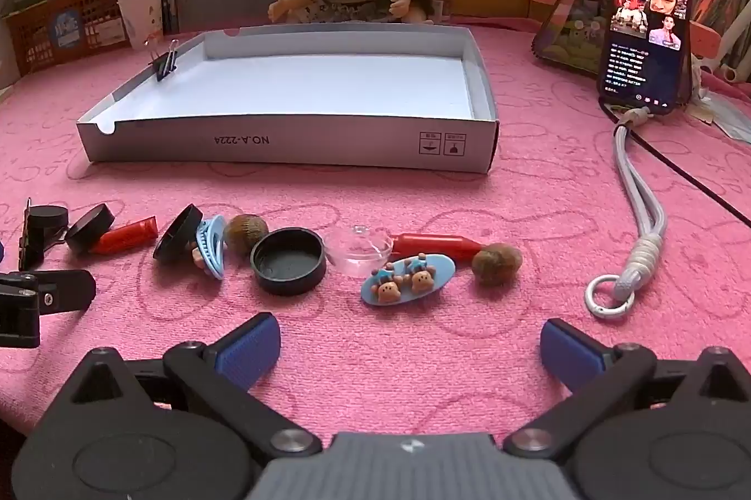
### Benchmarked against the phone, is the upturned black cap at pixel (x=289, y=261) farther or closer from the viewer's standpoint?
closer

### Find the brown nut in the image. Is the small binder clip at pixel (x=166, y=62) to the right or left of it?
left

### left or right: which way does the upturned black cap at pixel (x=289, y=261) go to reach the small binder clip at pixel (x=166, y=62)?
left

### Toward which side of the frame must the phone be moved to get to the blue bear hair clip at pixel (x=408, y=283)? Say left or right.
left

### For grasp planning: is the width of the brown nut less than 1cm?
no

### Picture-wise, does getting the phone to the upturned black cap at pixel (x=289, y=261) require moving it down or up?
down

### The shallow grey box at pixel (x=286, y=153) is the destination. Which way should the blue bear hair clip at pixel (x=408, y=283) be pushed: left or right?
left

